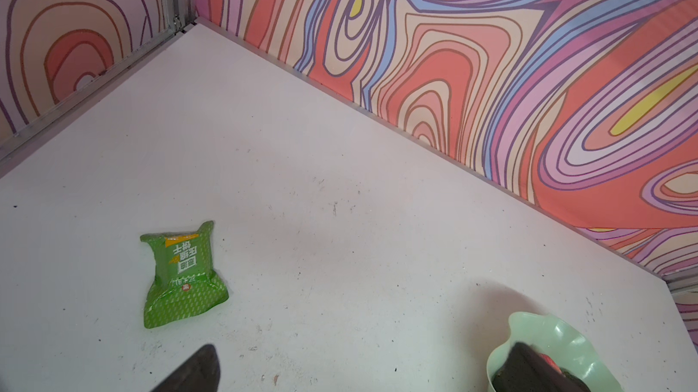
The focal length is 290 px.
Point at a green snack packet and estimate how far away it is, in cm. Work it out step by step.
Pixel: (182, 276)
Opposite edges: (170, 232), (188, 317)
Apparent span = sqrt((188 - 170)**2 + (317 - 232)**2) = 87 px
True span ~ 8.0 cm
Depth = focal length * true span / apparent span = 290 * 8.0 / 87 = 26.7 cm
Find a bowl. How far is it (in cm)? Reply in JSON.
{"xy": [588, 348], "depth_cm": 38.4}
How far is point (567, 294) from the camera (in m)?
0.515
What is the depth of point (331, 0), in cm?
44.9
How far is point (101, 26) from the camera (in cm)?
38.0
